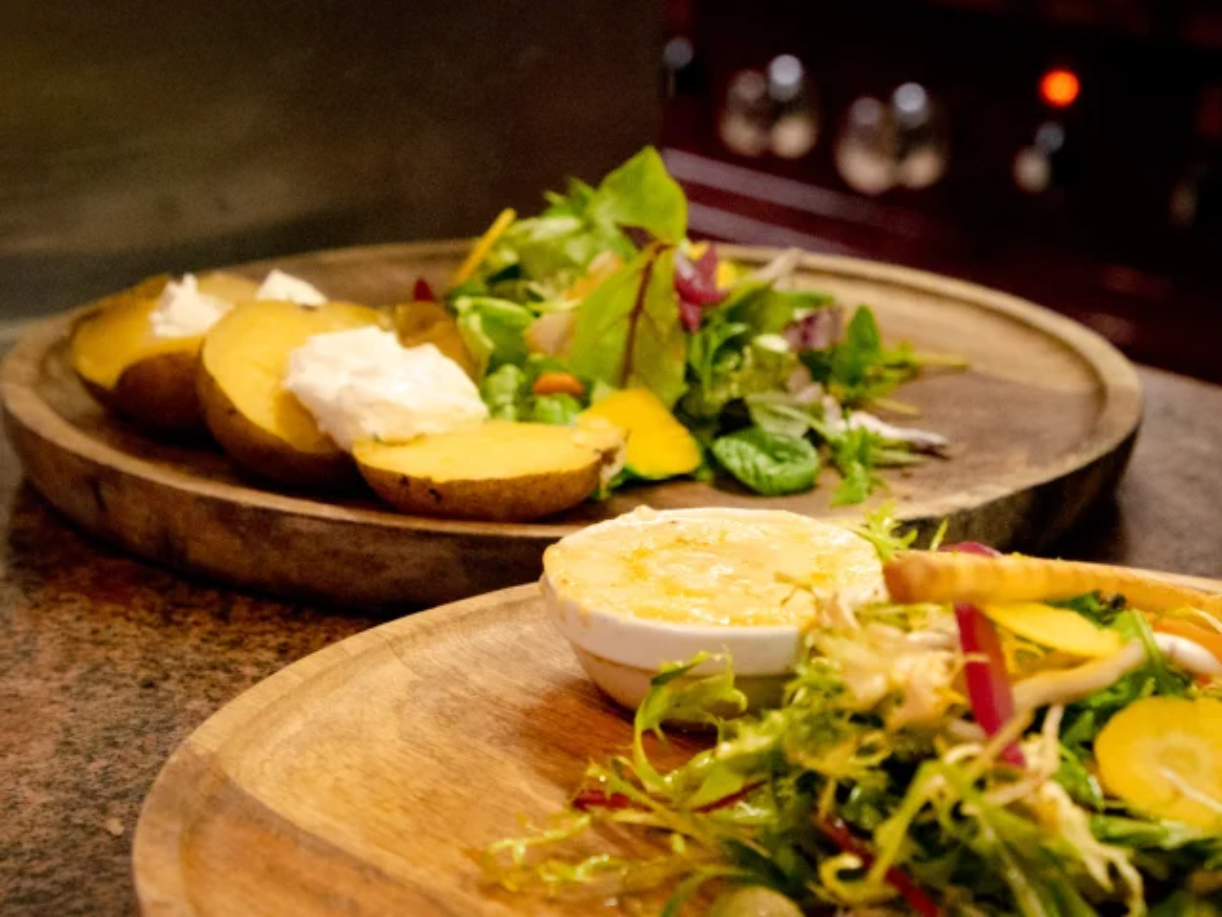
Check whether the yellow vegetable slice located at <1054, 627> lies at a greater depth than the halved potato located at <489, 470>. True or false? false
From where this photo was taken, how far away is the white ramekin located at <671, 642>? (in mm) 486 millimetres
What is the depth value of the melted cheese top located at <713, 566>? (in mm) 511 millimetres
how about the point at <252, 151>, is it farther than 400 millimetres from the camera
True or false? true
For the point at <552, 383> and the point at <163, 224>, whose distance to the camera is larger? the point at <163, 224>
